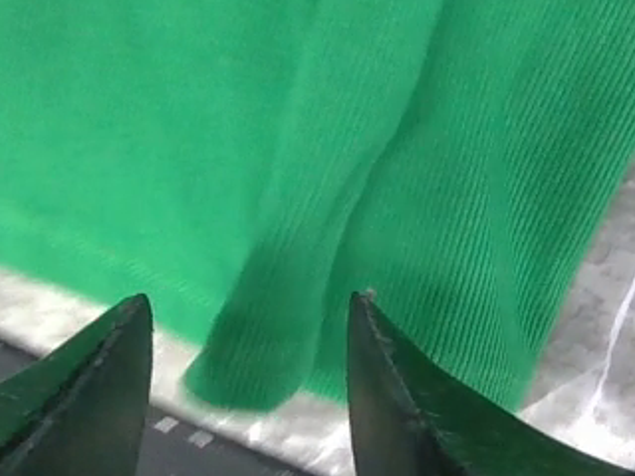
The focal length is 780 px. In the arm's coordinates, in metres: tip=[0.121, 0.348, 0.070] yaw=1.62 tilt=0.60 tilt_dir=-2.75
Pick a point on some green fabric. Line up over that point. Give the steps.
Green fabric: at (308, 28)
Going straight down, the gripper lands at: (286, 255)
Offset right in the image ≈ 0.003 m
Offset up in the image ≈ 0.051 m
Image right, in the arm's axes = (cos(yaw), sin(yaw)) = (cos(1.62), sin(1.62)) = (-0.049, 0.999)
Image up, in the arm's axes = (-sin(yaw), cos(yaw)) = (-0.999, -0.049)
Move = offset right × image right + offset up × image up = 0.003 × (-0.049, 0.999) + 0.051 × (-0.999, -0.049) = (-0.051, 0.000) m
Target = tip + move = (0.121, 0.348) + (-0.051, 0.000) = (0.070, 0.348) m
Length of the move = √((-0.051)² + 0.000²) = 0.051 m
Already lined up (within 0.02 m)? 0.051 ≥ 0.02, so no
